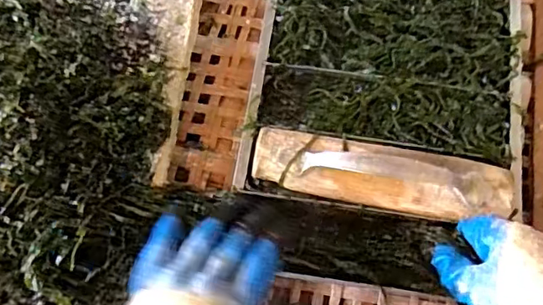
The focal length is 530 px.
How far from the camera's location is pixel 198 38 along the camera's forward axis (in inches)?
20.71

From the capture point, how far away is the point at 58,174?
0.43m

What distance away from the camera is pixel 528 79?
0.52m

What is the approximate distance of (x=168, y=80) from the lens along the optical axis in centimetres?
49.4

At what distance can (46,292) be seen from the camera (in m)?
0.41

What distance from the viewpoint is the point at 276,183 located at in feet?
1.47

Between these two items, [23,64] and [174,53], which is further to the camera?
[174,53]

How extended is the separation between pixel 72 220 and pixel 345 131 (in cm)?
24.3

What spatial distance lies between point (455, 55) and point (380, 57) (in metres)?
0.07

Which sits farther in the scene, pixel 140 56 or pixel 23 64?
pixel 140 56

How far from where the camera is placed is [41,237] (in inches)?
16.30

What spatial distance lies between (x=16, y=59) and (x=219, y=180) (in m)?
0.20

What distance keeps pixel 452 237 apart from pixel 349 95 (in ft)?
0.52

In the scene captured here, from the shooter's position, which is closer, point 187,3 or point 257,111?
point 257,111

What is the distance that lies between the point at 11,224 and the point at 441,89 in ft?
1.26

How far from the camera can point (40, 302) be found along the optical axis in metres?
0.42

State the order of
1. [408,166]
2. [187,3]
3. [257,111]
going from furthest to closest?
[187,3], [257,111], [408,166]

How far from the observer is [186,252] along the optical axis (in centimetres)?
37.6

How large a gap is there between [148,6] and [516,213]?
38.8 centimetres

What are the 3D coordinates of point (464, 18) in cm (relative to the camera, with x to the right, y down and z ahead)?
(19.3, -13.4, 52.8)

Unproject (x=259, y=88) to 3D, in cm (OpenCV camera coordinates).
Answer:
(-1.1, -5.9, 48.5)

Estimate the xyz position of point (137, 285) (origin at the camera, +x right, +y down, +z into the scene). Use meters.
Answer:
(-0.092, 0.090, 0.360)

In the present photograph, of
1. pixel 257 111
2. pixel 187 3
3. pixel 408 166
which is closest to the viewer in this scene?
pixel 408 166
